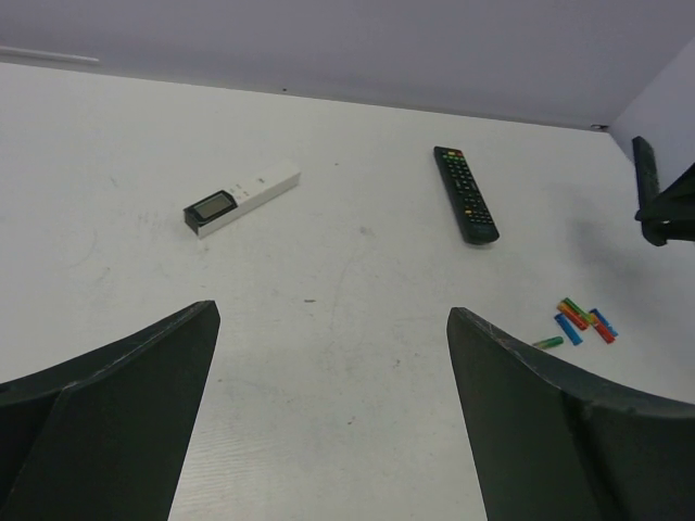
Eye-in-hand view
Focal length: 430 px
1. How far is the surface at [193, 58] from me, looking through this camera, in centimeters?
62.2 centimeters
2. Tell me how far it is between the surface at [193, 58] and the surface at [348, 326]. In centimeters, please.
46.3 centimeters
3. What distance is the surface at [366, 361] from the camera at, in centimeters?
43.9 centimeters
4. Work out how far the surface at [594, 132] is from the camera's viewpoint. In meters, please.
0.860 meters
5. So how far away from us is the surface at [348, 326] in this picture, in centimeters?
45.5 centimeters
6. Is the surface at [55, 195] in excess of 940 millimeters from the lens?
no
